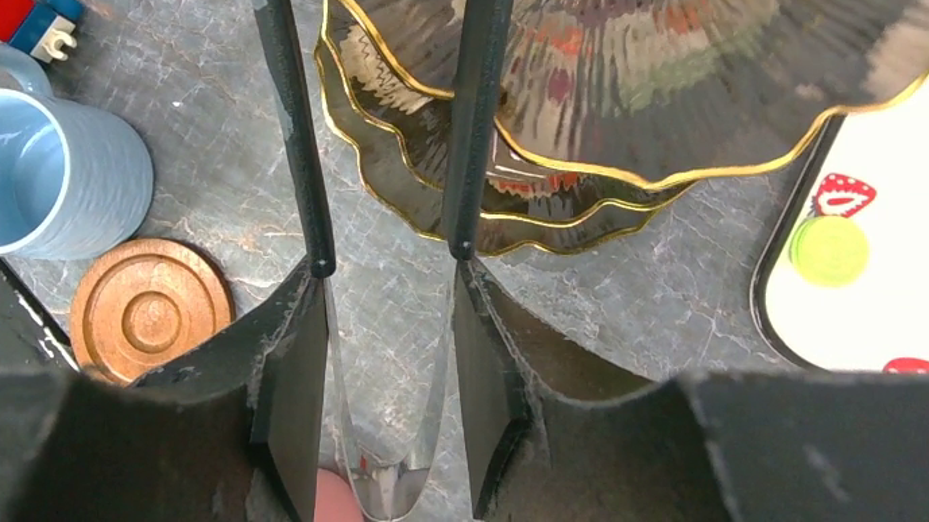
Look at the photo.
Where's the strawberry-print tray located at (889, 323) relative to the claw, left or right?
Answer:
right
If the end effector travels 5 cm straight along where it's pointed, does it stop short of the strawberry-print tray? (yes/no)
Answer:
Yes.
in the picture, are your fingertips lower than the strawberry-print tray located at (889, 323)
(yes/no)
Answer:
No.
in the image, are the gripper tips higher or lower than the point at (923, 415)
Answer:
Higher.
